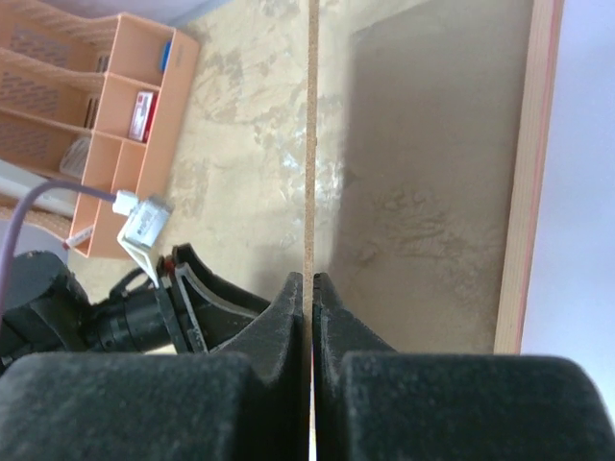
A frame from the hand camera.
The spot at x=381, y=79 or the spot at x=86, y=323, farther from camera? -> spot at x=381, y=79
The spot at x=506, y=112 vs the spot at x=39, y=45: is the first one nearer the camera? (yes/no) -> Yes.
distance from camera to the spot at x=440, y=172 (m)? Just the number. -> 0.358
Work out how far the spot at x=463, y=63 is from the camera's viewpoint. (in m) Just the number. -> 0.357
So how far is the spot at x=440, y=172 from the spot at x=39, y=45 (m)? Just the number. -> 0.673
